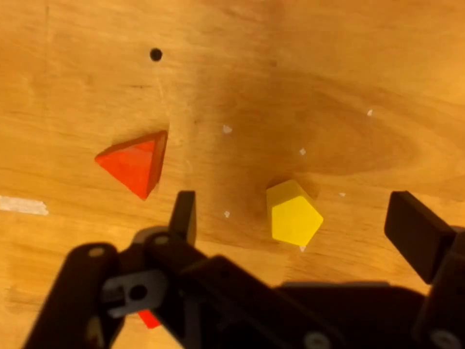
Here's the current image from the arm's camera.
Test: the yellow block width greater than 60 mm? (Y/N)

N.

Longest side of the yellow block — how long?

54 mm.

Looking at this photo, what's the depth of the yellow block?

281 mm.

